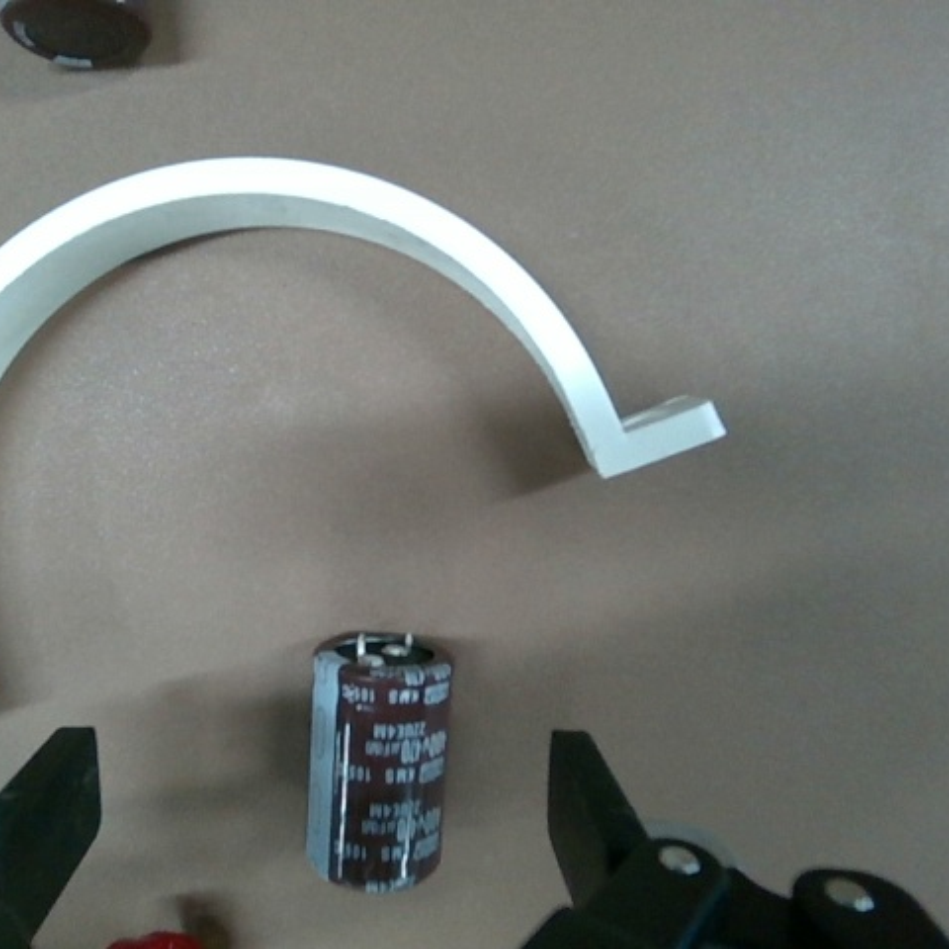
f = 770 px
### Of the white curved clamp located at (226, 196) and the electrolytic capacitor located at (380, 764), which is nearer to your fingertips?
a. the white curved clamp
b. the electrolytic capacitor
b.

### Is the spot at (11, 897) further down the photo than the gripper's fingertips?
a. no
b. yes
b.

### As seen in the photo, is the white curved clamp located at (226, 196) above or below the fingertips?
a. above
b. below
a.

